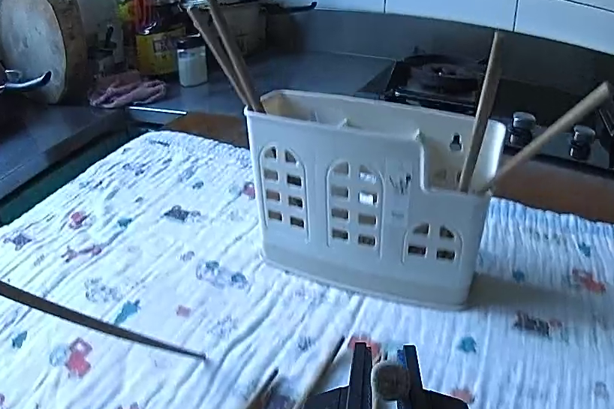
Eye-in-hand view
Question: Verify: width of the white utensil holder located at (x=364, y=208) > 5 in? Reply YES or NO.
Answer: YES

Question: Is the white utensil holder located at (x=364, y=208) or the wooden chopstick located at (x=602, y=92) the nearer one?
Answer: the wooden chopstick

